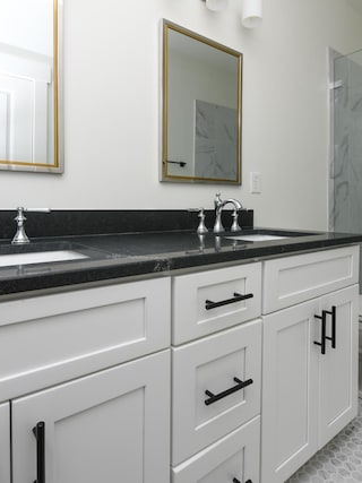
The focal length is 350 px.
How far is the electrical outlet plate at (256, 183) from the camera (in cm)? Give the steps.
Edges: (254, 171), (256, 194)
True size ≈ 11.4 cm
Size in pixels = sqrt((256 - 254)^2 + (194 - 171)^2) = 23 px
Distance from the camera = focal length * true size / size in pixels = 350 * 11.4 / 23 = 173.5 cm
